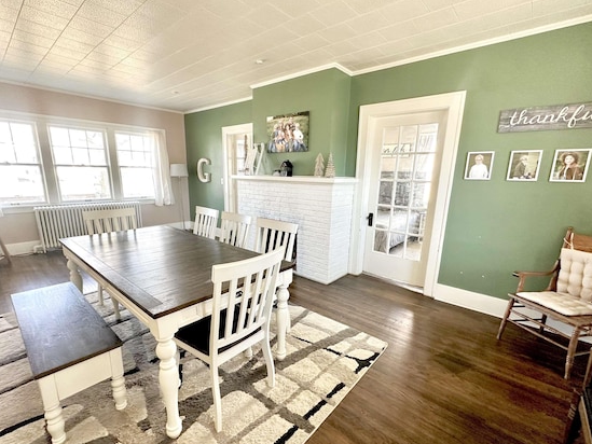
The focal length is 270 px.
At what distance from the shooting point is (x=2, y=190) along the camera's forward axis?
4.07m

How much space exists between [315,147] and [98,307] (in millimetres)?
2938

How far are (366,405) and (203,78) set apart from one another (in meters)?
4.03

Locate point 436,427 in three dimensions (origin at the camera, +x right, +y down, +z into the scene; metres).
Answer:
(0.78, 1.14, 1.44)

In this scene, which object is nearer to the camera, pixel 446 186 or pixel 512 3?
pixel 512 3

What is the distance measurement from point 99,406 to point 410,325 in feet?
7.88

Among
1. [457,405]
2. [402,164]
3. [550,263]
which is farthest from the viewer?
[402,164]

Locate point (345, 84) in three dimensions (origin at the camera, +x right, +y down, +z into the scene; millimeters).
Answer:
(593, -1645, 3350)

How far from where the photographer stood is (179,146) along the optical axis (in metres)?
5.90

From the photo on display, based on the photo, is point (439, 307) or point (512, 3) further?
point (439, 307)

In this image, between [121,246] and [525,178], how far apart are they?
3551 millimetres

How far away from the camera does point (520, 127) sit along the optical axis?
2443mm

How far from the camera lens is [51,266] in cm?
372

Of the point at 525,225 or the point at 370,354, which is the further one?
the point at 525,225

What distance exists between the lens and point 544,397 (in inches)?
65.5

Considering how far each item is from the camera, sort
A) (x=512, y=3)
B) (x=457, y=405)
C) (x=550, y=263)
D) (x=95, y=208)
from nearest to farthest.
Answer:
(x=457, y=405) → (x=512, y=3) → (x=550, y=263) → (x=95, y=208)

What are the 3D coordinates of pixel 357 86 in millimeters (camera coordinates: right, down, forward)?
(742, -1630, 3375)

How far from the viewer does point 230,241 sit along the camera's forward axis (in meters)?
2.70

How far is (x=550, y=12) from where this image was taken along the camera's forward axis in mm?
2096

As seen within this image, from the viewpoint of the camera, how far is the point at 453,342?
7.27ft

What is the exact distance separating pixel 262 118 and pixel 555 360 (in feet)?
13.1

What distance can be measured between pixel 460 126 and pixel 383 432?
2720mm

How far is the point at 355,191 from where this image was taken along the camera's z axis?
3543mm
